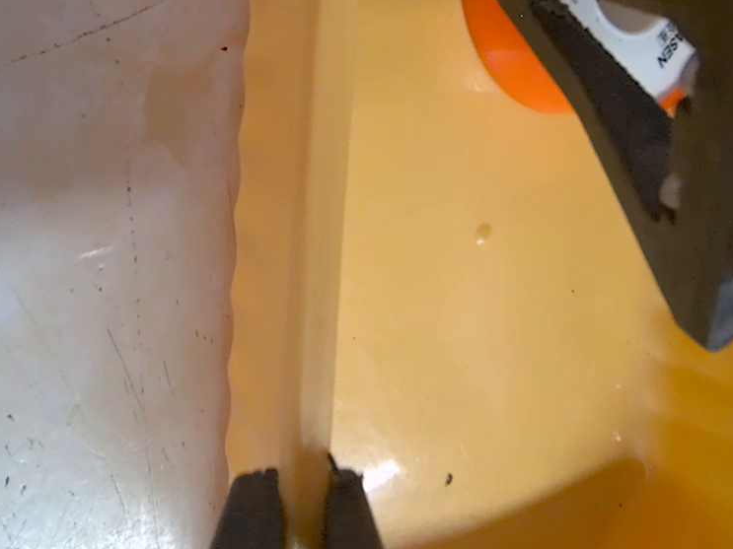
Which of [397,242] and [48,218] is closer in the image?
[48,218]

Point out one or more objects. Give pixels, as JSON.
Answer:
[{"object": "storage box", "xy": [355, 85]}]

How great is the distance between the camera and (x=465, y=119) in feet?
0.581

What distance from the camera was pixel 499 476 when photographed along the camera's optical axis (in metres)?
0.208

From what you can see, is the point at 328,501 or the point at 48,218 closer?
the point at 328,501

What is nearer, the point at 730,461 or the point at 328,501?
the point at 328,501

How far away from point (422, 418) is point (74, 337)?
0.094 metres

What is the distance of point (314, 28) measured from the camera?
0.084 metres

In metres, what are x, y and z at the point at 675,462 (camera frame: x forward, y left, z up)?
(0.231, -0.092, -0.051)

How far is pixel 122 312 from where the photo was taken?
14.0 centimetres

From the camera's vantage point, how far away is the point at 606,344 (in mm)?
218

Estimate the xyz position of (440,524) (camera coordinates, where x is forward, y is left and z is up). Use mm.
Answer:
(199, -18, -61)

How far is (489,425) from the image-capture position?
20.2cm

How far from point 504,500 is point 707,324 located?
4.10 inches

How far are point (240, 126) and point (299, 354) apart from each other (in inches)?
2.71

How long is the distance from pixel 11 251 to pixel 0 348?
1.8 cm

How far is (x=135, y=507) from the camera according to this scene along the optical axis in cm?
15.3

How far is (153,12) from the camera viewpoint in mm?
127
